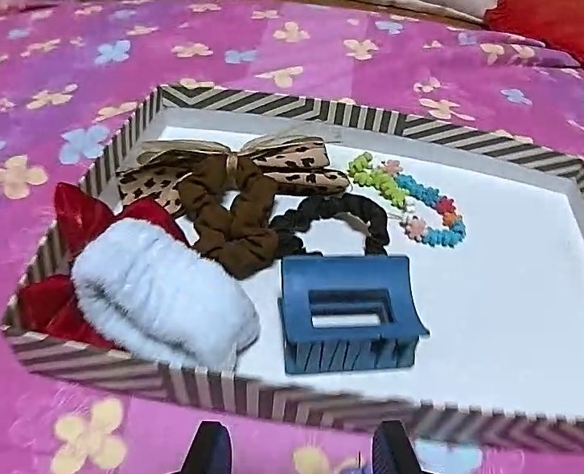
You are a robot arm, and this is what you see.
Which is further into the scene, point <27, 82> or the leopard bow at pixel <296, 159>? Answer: point <27, 82>
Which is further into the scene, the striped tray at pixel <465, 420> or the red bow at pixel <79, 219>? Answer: the red bow
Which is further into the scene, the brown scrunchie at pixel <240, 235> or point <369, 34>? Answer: point <369, 34>
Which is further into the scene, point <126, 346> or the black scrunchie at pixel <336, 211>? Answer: the black scrunchie at pixel <336, 211>
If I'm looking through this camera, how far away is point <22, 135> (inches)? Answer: 14.5 inches
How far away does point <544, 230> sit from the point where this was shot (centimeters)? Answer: 32.0 centimeters
